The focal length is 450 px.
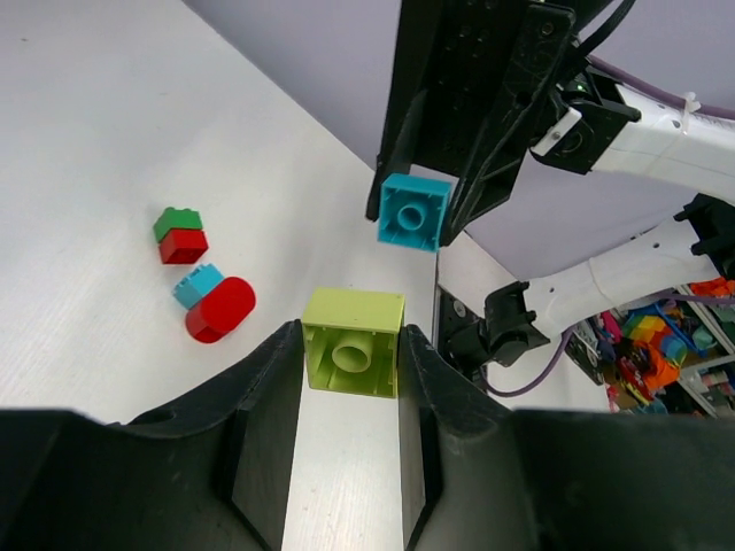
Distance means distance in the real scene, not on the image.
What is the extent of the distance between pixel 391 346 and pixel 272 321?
338 mm

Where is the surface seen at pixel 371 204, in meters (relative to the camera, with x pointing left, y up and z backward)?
(-0.004, 0.039, -0.224)

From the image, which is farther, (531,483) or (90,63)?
(90,63)

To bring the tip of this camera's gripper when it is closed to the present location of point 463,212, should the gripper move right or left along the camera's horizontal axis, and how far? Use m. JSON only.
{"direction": "right", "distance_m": 0.055}

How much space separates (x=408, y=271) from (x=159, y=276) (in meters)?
0.377

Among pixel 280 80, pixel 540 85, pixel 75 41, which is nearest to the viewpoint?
pixel 540 85

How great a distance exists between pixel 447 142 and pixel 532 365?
0.659m

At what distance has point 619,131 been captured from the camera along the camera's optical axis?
0.324 metres

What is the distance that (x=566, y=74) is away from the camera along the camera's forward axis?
0.993ft

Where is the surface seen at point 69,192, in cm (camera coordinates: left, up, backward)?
(24.8, 7.6, -37.5)

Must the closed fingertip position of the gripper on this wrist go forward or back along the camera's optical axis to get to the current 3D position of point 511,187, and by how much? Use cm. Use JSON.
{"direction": "forward", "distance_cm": 11.5}

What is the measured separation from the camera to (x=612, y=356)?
2801 millimetres

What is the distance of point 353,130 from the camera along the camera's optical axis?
74.8 centimetres

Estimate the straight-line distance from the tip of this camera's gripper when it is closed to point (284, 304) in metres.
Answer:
0.345

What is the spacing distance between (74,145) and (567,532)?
1.564 feet

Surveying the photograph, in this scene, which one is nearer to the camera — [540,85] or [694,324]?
[540,85]

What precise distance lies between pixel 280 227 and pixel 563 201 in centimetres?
52.8

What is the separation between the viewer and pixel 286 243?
0.528m

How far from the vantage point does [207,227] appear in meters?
0.458

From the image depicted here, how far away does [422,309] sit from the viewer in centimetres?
66.2

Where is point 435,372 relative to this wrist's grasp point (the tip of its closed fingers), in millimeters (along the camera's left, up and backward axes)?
(-22, -3, 49)

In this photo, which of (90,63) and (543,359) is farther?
(543,359)

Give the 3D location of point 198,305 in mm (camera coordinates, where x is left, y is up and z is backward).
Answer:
(141, -20, -383)

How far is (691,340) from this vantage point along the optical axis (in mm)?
2886

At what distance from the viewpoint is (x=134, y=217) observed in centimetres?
40.7

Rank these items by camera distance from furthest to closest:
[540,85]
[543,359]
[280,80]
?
1. [543,359]
2. [280,80]
3. [540,85]

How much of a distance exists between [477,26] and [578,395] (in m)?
0.855
